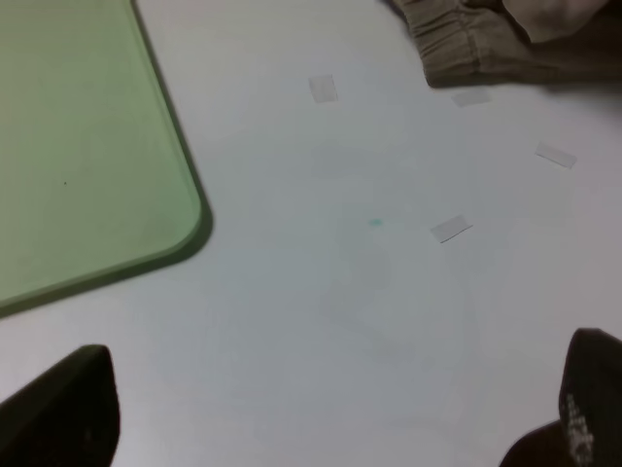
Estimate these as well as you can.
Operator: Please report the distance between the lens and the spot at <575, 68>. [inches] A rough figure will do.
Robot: 19
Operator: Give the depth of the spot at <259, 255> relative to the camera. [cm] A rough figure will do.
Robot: 40
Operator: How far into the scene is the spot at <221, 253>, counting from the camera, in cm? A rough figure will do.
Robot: 40
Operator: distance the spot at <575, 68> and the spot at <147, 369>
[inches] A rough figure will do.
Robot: 15
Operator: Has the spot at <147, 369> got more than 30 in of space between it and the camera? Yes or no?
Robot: No
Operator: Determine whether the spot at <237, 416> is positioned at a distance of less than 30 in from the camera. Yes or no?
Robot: Yes
